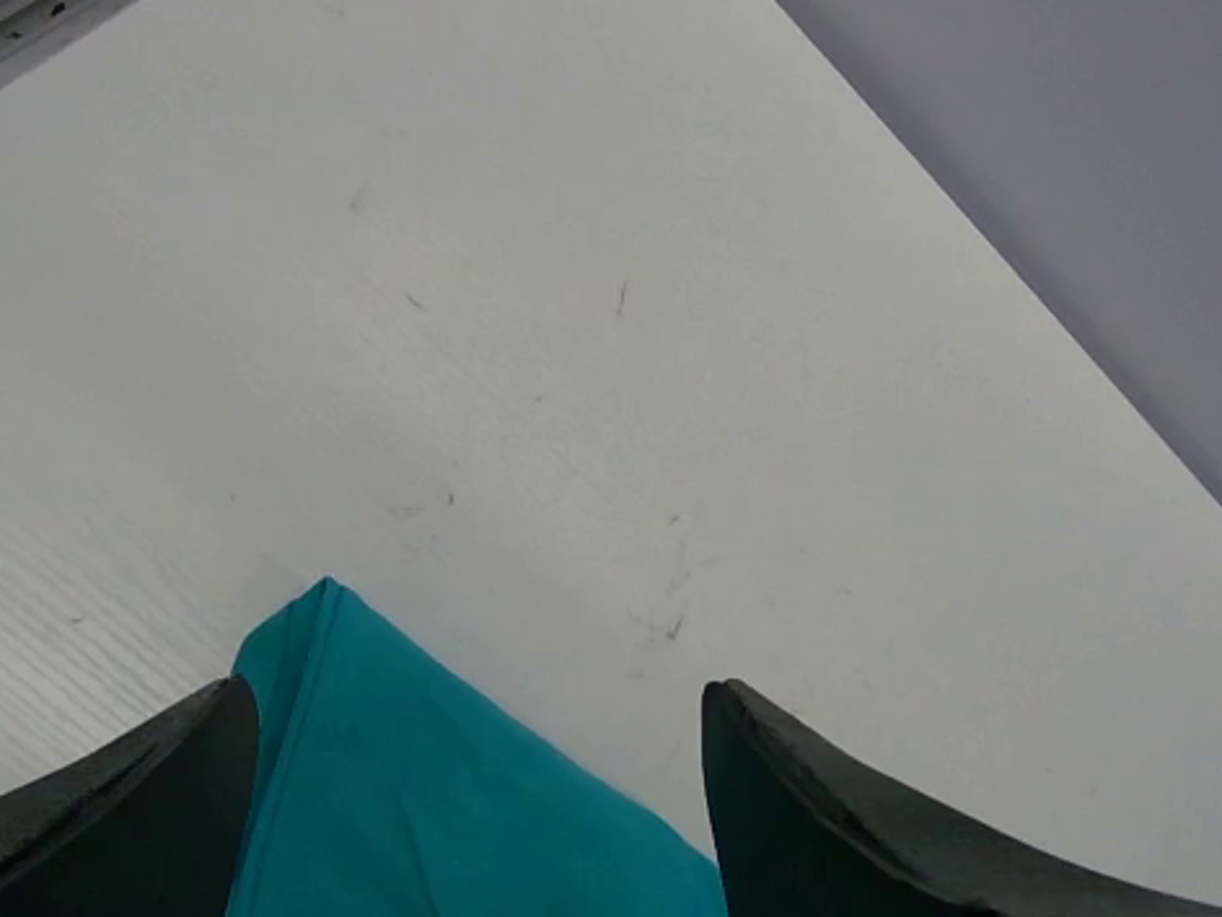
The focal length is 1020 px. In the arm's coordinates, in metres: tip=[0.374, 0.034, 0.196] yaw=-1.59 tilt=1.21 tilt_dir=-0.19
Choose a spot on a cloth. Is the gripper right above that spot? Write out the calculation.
Cloth: pixel (454, 905)
Spot straight below the gripper: (254, 786)
Offset right in the picture ~ 0.056 m
Offset up in the picture ~ -0.034 m
Picture right, in the arm's axes = (cos(yaw), sin(yaw)) = (cos(-1.59), sin(-1.59)) = (-0.019, -1.000)
Picture up, in the arm's axes = (-sin(yaw), cos(yaw)) = (1.000, -0.019)
Move = offset right * picture right + offset up * picture up = 0.056 * (-0.019, -1.000) + (-0.034) * (1.000, -0.019) = (-0.035, -0.055) m
Goal = tip + move = (0.374, 0.034) + (-0.035, -0.055) = (0.339, -0.021) m
Distance to move = sqrt((-0.035)**2 + (-0.055)**2) = 0.065 m
Lined up (within 0.02 m)? 0.065 >= 0.02, so no
